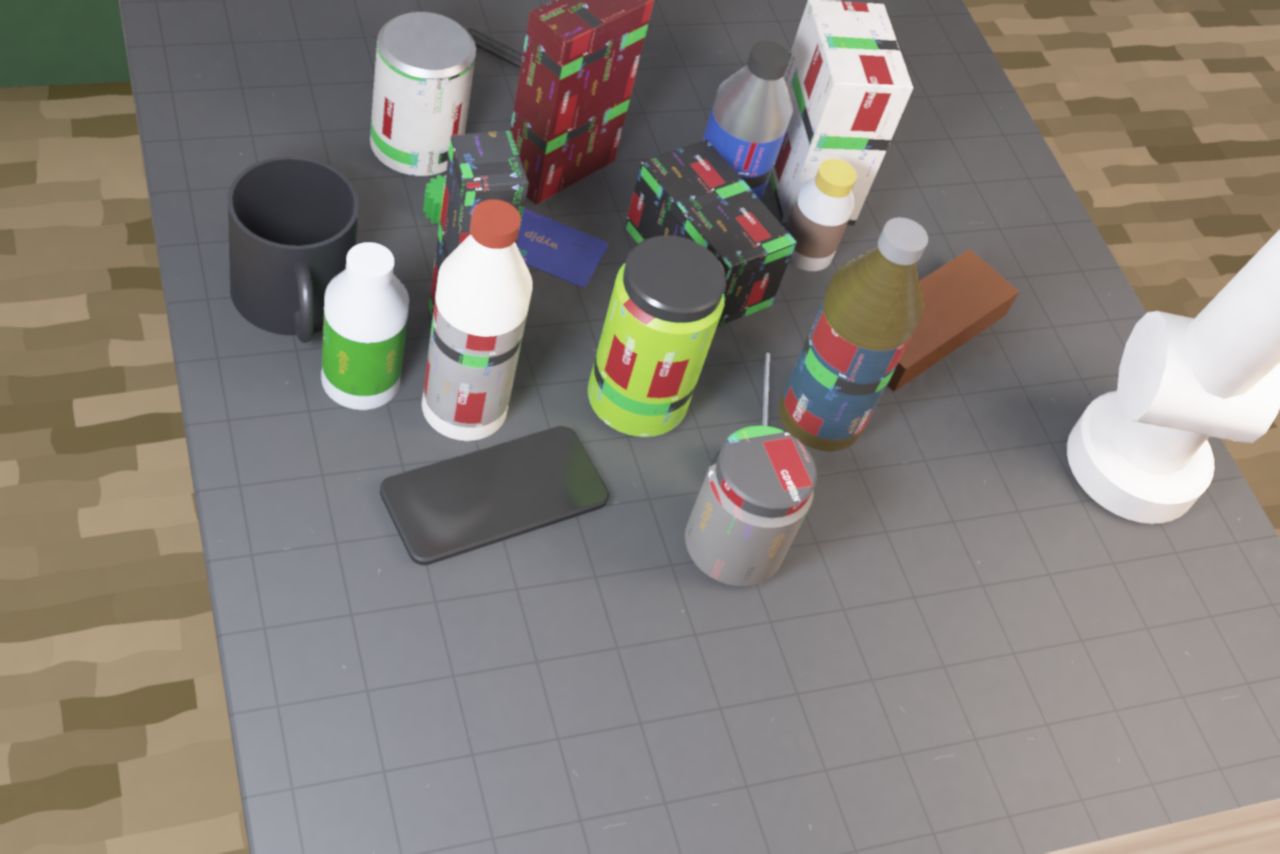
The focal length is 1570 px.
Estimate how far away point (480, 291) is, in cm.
99.3
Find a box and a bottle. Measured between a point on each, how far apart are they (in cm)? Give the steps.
Box: at (840, 97), depth: about 119.2 cm
Bottle: at (821, 215), depth: about 122.3 cm
Difference in the image plane: about 8.6 cm
Depth difference = 122.3 - 119.2 = 3.1 cm
Straight-line distance = sqrt(difference in the image plane^2 + depth difference^2) = sqrt(8.6^2 + 3.1^2) = 9.1 cm
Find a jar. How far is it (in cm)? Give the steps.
Location: (656, 335)
Opposite edges: (606, 319), (706, 352)
Apparent span = sqrt((706 - 606)^2 + (352 - 319)^2) = 105 px
Actual span: about 7.2 cm
Distance = focal length * actual span / apparent span = 1570 * 7.2 / 105 = 107.7 cm
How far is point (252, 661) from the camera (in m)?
0.978
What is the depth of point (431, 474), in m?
1.076
